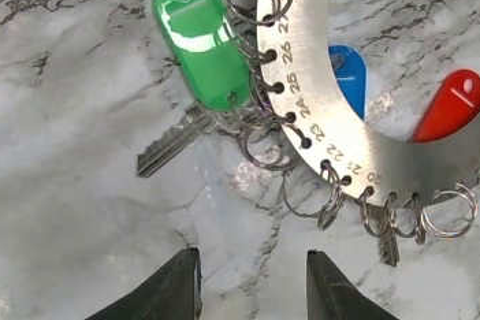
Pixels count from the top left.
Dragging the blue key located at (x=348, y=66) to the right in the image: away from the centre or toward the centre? Away from the centre.
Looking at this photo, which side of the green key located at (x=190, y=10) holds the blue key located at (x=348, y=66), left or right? Right.
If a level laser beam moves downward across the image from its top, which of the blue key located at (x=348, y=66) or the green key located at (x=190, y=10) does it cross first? The green key.
